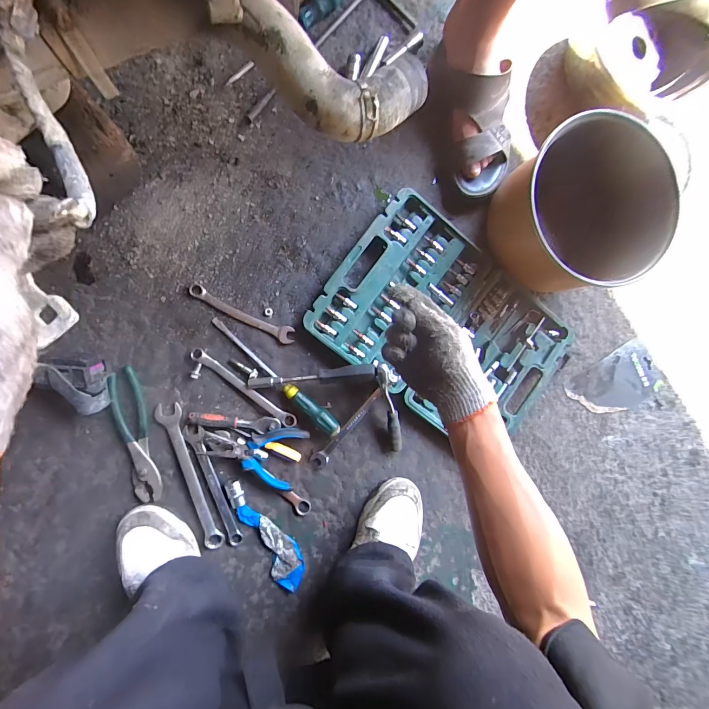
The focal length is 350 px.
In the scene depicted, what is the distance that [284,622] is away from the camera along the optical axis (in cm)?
55.5

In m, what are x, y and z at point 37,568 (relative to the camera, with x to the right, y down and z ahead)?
(-0.452, 0.305, 0.505)

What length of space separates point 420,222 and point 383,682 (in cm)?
54.0

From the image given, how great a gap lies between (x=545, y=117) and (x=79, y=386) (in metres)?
0.877

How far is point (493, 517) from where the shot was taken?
36.4 centimetres

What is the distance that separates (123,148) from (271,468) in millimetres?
471

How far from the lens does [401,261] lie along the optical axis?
21.93 inches

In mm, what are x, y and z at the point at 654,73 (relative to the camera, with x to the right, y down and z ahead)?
(529, -496, 625)

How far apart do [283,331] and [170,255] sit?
0.639ft

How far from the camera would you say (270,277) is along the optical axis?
1.774 ft

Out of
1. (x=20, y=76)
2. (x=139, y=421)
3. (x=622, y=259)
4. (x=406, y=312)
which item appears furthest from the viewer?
(x=622, y=259)

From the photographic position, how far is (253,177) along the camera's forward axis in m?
0.536

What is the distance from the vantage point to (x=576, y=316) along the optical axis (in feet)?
2.144

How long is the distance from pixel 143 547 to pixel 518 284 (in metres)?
0.687

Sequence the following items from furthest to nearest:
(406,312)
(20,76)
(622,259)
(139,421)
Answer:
(622,259) > (139,421) > (406,312) > (20,76)

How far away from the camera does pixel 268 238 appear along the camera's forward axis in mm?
540

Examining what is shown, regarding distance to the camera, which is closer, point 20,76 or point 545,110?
point 20,76

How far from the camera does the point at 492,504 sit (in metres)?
0.364

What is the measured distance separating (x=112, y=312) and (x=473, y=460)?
0.520 meters

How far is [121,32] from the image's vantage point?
283 millimetres

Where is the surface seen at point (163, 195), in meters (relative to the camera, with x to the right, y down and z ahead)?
(-0.277, -0.230, 0.513)

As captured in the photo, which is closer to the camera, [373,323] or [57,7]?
[57,7]

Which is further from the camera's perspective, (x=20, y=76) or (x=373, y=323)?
(x=373, y=323)
